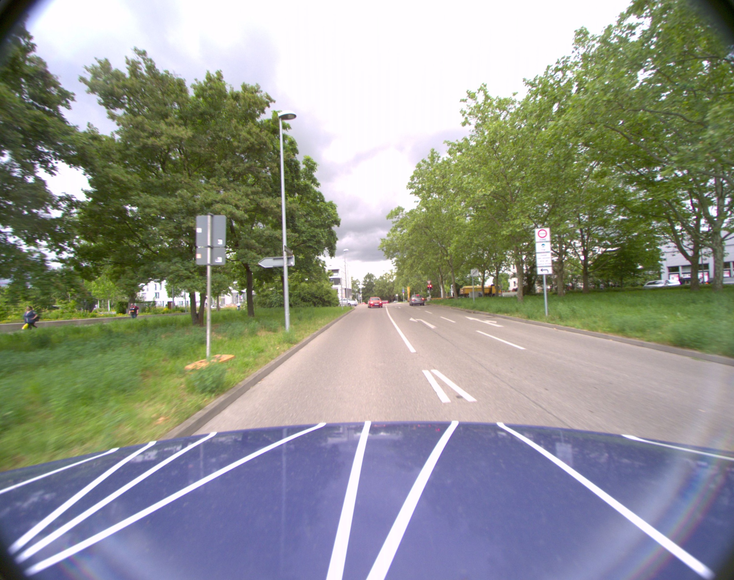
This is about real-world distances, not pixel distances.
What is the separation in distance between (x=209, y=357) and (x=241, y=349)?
0.85 metres

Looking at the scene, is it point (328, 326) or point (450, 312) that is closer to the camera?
point (328, 326)

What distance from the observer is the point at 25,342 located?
8855 mm

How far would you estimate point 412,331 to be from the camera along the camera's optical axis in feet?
34.5

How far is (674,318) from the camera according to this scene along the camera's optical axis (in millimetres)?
8248

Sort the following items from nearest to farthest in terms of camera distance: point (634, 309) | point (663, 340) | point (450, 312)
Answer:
point (663, 340) < point (634, 309) < point (450, 312)

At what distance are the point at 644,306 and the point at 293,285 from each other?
3250cm

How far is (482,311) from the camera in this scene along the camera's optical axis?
16.9m

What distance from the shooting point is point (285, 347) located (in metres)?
7.25

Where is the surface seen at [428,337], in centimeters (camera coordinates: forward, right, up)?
(916, 215, -157)

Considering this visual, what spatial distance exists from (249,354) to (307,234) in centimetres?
996

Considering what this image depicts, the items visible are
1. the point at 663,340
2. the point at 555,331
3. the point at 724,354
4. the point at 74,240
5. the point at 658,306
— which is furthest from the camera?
the point at 658,306

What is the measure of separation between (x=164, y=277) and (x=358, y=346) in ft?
23.6

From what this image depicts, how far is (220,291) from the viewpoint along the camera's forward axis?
920cm

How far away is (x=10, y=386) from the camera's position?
3.87 m

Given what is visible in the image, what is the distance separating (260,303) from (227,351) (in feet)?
102

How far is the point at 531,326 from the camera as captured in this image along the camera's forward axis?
36.6ft

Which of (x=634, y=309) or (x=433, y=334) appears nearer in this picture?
(x=433, y=334)

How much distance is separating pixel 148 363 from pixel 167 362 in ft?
2.09

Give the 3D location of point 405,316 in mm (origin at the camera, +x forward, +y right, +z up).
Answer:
(17210, 2475, -1569)

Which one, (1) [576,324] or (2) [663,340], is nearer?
(2) [663,340]

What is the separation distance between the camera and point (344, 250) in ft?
116

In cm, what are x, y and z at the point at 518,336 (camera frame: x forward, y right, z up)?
(883, 515, -148)
